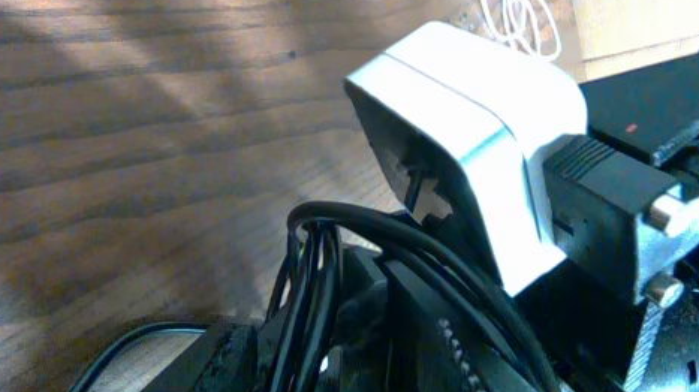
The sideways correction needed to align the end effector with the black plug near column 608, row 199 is 4.6cm right.
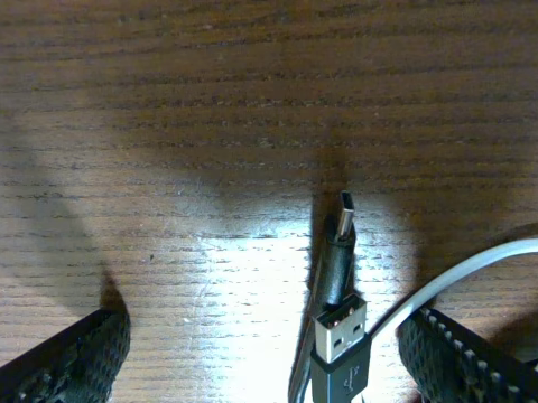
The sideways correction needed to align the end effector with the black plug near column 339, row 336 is 1.8cm right.
